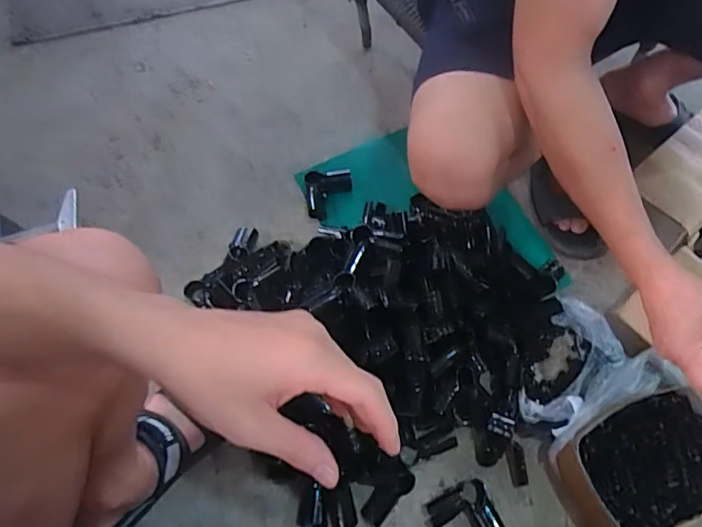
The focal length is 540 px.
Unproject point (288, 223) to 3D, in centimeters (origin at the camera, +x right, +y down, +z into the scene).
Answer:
(-9.7, -6.8, 91.0)

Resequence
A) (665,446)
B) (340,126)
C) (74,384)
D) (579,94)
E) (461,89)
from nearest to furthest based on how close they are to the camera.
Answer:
1. (74,384)
2. (579,94)
3. (461,89)
4. (665,446)
5. (340,126)

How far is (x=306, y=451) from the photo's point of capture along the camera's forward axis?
339mm

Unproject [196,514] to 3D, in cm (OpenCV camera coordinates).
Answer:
(-19.0, 31.9, 74.1)

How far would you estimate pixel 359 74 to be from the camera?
3.533ft

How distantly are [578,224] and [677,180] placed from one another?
0.533ft

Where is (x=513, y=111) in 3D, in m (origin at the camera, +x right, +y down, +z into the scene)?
(0.180, -0.168, 0.562)

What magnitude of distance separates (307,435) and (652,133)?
80.6cm

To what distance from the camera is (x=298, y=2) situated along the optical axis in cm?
113.0

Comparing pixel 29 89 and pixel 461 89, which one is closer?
pixel 461 89

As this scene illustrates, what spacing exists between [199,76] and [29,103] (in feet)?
0.968

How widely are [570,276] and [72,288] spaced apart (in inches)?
28.43

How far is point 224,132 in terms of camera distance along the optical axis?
0.997m

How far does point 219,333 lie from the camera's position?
332 mm

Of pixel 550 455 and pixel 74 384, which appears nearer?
pixel 74 384

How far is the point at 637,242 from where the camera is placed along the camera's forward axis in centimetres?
51.7

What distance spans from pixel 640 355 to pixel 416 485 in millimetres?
363

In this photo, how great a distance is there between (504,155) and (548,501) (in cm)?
47.2

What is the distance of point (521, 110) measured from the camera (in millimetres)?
558

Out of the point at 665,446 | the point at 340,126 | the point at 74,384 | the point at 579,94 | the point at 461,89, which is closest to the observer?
the point at 74,384

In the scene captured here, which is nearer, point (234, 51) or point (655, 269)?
point (655, 269)

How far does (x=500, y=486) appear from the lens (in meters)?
0.731

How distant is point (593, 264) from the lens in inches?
33.09
